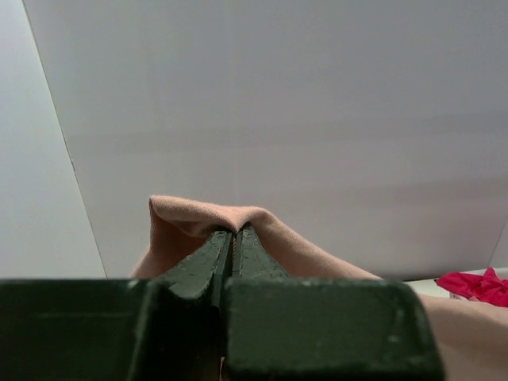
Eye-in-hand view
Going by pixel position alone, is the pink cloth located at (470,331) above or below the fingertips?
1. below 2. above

1. below

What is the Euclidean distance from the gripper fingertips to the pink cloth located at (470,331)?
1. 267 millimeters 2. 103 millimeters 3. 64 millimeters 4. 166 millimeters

4. 166 millimeters

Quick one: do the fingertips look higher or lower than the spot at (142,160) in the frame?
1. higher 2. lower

2. lower

